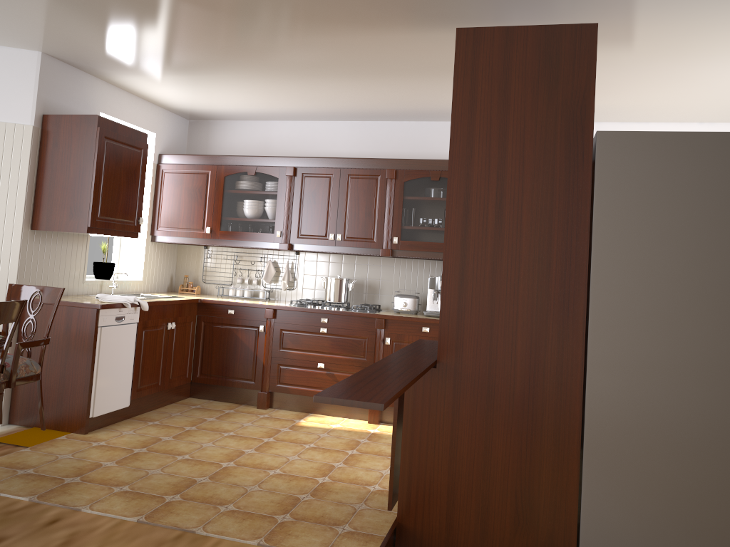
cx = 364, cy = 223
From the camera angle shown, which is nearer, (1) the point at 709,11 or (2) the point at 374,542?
(2) the point at 374,542

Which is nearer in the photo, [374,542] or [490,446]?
[490,446]

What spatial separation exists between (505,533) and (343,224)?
2.95 meters

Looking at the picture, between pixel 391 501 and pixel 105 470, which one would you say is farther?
pixel 105 470

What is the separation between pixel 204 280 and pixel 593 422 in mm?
4157

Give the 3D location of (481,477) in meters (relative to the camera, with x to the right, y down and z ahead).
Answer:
(0.46, 1.00, 2.48)

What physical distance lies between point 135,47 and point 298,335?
7.86 feet

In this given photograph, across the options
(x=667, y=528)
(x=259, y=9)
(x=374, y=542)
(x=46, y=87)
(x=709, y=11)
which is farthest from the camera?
(x=46, y=87)

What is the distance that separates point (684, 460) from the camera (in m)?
2.31

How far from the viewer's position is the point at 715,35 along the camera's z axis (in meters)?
3.19

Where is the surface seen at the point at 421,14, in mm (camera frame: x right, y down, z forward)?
(286, -1052, 3175)

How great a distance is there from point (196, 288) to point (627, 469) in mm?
4155

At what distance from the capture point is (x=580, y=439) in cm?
240

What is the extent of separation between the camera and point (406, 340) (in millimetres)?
4714

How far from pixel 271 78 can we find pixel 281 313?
1817 mm

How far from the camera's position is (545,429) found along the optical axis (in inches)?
95.8

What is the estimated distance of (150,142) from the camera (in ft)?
18.1

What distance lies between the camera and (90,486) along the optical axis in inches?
121

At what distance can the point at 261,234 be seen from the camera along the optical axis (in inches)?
205

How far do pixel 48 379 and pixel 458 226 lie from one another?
117 inches

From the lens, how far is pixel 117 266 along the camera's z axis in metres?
5.46

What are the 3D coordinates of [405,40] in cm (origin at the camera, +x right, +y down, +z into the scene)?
(23, -103, 354)

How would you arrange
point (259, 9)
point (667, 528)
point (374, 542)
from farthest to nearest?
point (259, 9), point (374, 542), point (667, 528)
